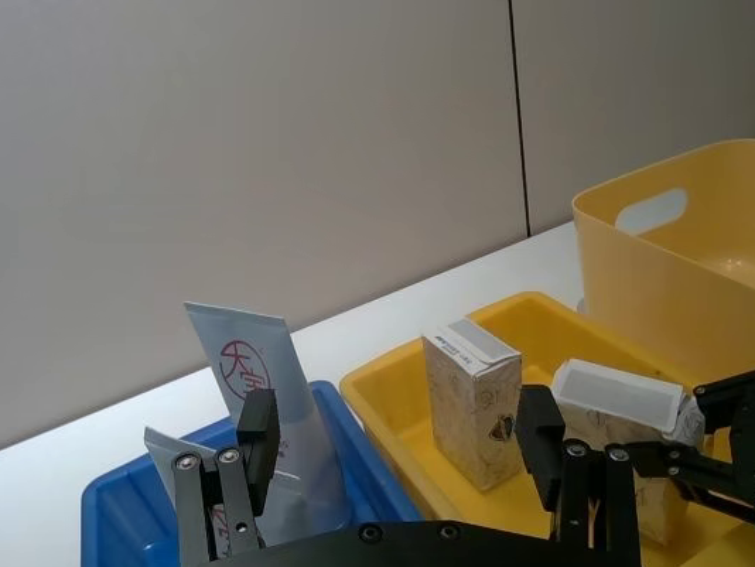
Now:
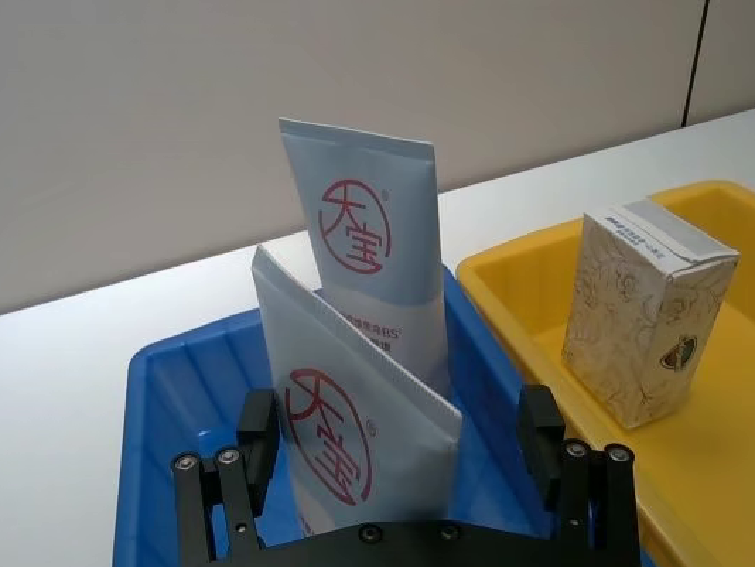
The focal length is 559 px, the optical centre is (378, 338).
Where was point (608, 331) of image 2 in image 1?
[453, 418]
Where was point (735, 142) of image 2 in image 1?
[566, 247]
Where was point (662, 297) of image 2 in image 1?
[474, 391]
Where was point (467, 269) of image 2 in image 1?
[346, 384]
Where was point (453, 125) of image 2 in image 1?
[340, 260]
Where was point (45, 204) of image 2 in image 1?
out of view
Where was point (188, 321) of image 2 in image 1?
[130, 452]
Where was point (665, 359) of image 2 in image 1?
[492, 434]
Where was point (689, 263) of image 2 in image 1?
[486, 365]
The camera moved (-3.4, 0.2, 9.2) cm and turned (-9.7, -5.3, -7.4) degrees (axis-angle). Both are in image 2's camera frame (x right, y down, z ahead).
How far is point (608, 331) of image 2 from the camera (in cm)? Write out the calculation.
In image 1: (453, 418)
Lens distortion: small
With the camera's turn undone = (453, 418) rotated by (9.7, 5.3, 7.4) degrees = (500, 336)
Disparity in x = 500 - 608 = -108 px
Pixels from centre = 500 - 378 = 122 px
Depth = (focal length * move right - pixels from centre * move ahead) / disparity = (559 * (-3.4) - 122 * 9.2) / (-108) = (-1900.6 - 1122.4) / (-108) = -3023 / (-108) = 28.0 cm
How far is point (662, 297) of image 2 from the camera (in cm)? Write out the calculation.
In image 1: (474, 391)
Lens distortion: small
With the camera's turn undone = (474, 391) rotated by (9.7, 5.3, 7.4) degrees = (526, 312)
Disparity in x = 526 - 662 = -136 px
Pixels from centre = 526 - 378 = 148 px
Depth = (focal length * move right - pixels from centre * move ahead) / disparity = (559 * (-3.4) - 148 * 9.2) / (-136) = (-1900.6 - 1361.6) / (-136) = -3262.2 / (-136) = 24.0 cm
